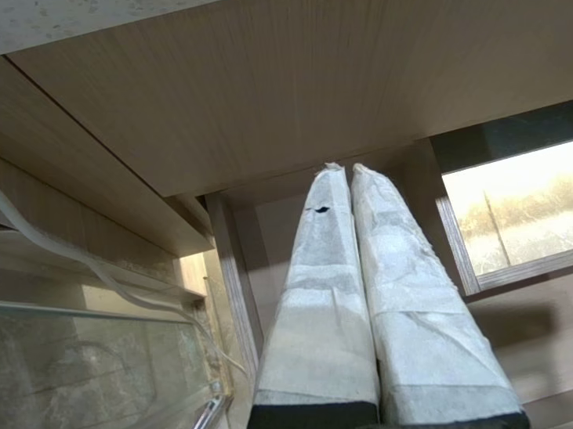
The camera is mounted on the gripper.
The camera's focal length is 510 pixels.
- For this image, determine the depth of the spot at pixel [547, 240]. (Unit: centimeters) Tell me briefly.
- I'd say 69.6 cm.
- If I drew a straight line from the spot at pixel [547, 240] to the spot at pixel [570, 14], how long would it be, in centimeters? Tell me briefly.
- Roughly 45.3 cm in a straight line.
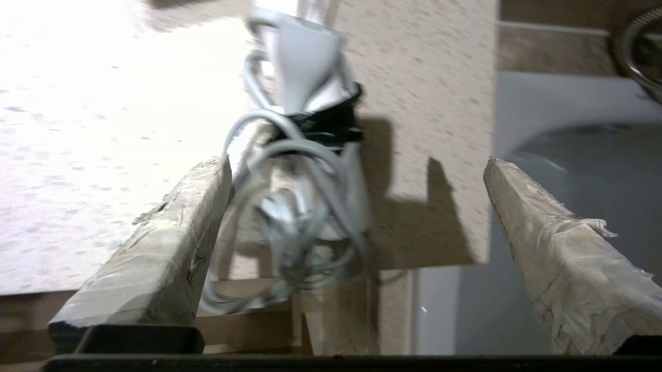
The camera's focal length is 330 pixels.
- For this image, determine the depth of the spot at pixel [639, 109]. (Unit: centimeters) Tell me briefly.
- I'd say 46.6 cm.
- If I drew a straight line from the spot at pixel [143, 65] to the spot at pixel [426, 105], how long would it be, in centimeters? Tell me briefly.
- Roughly 18.4 cm in a straight line.
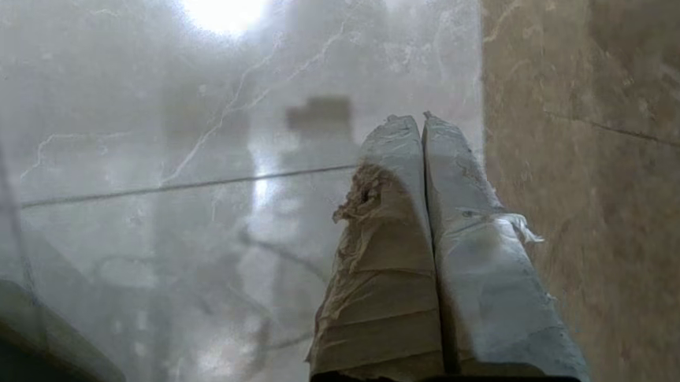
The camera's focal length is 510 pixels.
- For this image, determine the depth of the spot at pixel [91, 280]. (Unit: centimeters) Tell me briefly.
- I'd say 60.0 cm.
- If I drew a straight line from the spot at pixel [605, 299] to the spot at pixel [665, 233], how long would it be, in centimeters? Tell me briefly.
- Roughly 10.9 cm in a straight line.
